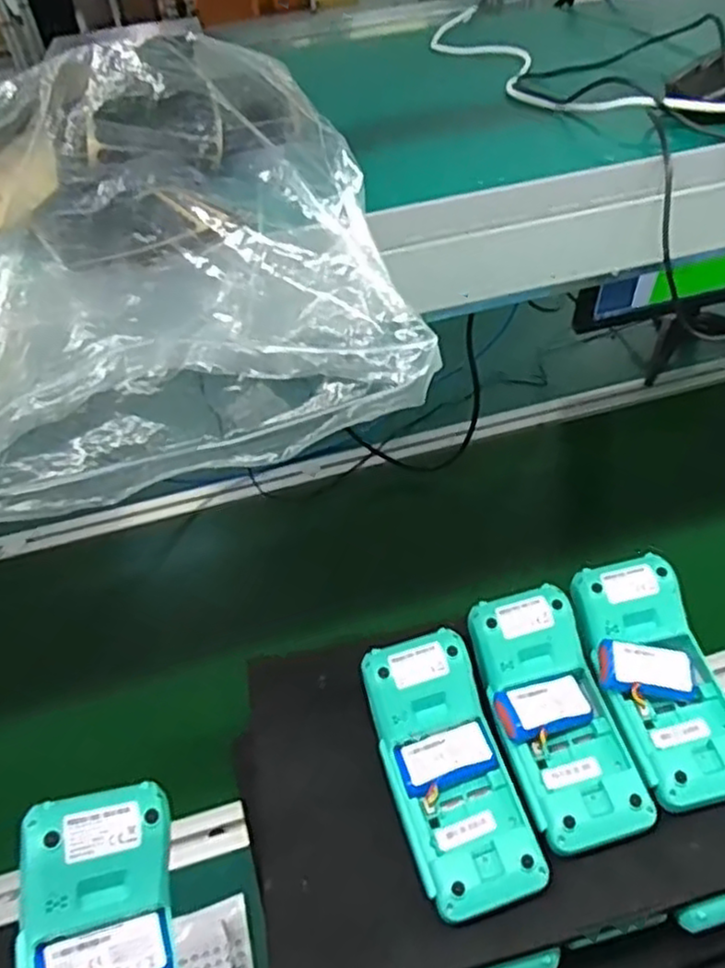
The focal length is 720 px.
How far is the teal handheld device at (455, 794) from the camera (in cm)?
49.2
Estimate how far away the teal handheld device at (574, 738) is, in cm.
51.4
